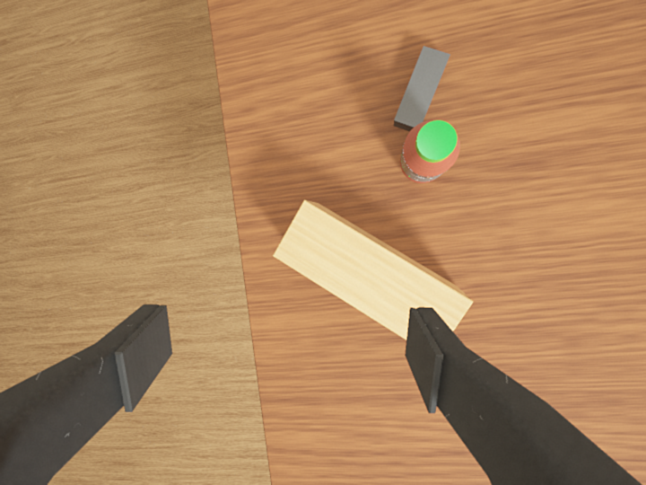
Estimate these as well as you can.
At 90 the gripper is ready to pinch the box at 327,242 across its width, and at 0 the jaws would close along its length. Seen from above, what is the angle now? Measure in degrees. 30°
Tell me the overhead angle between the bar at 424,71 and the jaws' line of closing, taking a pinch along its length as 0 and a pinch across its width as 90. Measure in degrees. 70°
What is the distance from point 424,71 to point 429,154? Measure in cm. 11.9 centimetres
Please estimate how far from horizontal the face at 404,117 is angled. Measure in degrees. 1°
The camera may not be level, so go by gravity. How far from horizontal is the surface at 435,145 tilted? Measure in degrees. 0°
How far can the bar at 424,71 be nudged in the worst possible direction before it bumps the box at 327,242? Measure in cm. 11.1 centimetres
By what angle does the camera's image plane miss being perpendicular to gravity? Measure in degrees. 11°
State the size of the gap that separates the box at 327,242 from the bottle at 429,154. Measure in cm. 7.1 centimetres
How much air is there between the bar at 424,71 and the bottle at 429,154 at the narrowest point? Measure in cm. 0.5 centimetres
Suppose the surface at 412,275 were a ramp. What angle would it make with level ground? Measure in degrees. 0°
